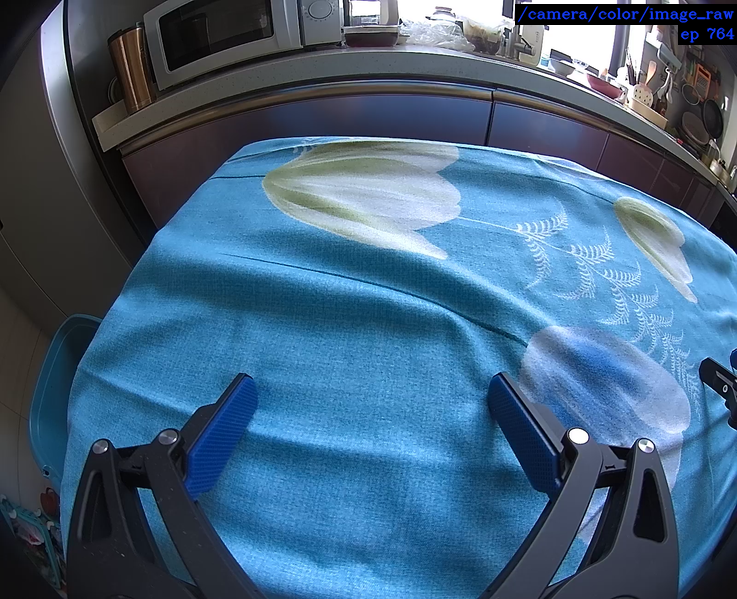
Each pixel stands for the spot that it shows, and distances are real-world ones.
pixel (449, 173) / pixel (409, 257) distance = 11cm
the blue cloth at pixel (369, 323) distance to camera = 13cm
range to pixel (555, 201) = 19cm
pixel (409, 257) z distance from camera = 15cm
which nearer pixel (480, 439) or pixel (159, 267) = pixel (480, 439)
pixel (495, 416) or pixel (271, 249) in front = pixel (495, 416)
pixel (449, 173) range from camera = 20cm
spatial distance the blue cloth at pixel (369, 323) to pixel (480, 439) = 7cm
